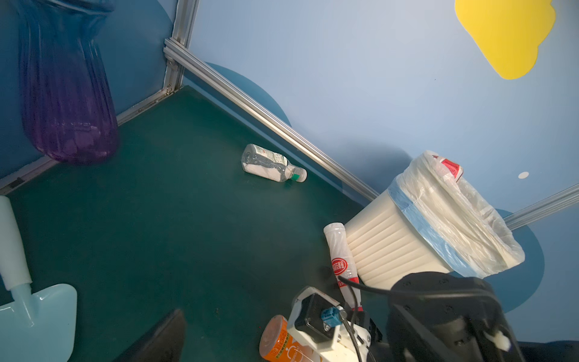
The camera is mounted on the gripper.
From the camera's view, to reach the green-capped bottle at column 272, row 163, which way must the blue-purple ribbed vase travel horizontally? Right
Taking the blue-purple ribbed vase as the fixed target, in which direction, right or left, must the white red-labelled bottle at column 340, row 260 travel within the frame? Left
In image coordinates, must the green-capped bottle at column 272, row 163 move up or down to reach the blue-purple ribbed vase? Up
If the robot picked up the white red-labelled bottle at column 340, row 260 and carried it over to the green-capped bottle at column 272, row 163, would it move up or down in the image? Up
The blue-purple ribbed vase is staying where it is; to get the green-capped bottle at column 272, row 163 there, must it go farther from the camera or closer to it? Closer
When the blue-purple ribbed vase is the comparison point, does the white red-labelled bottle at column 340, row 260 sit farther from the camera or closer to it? Farther
